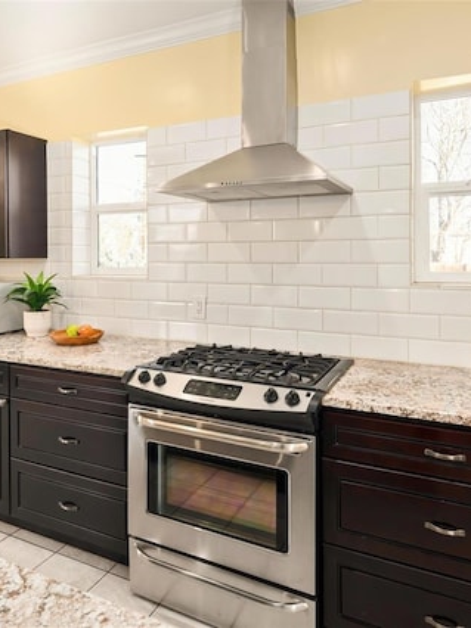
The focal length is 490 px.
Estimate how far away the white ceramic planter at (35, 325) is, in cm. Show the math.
Opposite edges: (22, 323), (52, 323)
True span: about 18.9 cm
Apparent span = 52 - 22 = 30 px
Distance from the camera = focal length * true span / apparent span = 490 * 18.9 / 30 = 308.7 cm
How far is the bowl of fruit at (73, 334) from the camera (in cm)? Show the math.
Opposite edges: (49, 336), (103, 334)
True span: about 31.1 cm
Apparent span = sqrt((103 - 49)^2 + (336 - 334)^2) = 54 px
Distance from the camera = focal length * true span / apparent span = 490 * 31.1 / 54 = 282.2 cm
